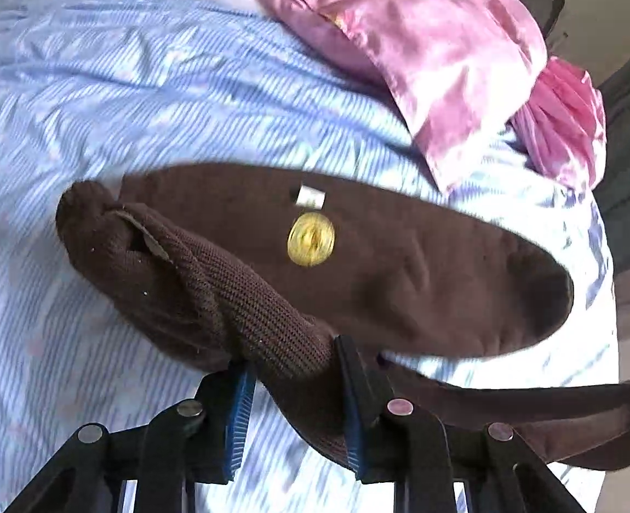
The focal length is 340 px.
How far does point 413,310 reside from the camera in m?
0.327

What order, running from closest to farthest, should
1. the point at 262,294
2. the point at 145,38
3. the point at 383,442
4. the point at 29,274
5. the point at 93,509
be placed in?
the point at 93,509
the point at 383,442
the point at 262,294
the point at 29,274
the point at 145,38

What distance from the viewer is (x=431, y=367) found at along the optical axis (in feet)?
1.089

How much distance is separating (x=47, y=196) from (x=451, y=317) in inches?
17.74

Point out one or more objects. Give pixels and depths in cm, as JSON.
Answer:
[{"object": "crumpled pink satin cover", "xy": [413, 30], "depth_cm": 35.2}, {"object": "blue-and-white striped sheet", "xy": [90, 68], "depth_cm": 29.5}, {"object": "round gold tag", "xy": [311, 238], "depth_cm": 30.1}, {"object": "dark brown knit pants", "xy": [407, 265], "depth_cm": 34.3}]

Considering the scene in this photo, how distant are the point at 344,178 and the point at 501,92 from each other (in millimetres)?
314

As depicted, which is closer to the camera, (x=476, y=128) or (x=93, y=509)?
(x=93, y=509)

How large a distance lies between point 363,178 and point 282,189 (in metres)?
0.116

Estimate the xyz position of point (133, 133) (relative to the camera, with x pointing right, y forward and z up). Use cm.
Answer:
(-19.4, 30.1, 13.4)

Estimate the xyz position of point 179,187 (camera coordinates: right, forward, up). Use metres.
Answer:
(-0.117, 0.266, 0.060)

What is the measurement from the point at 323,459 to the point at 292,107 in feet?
1.265

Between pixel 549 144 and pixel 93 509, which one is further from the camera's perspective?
pixel 549 144

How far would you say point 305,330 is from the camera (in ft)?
0.335

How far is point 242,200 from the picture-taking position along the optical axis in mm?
284

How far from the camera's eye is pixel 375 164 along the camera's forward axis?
38.3cm

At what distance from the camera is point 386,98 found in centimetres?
40.2

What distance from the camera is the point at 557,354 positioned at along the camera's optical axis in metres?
0.418

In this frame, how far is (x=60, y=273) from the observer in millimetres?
240
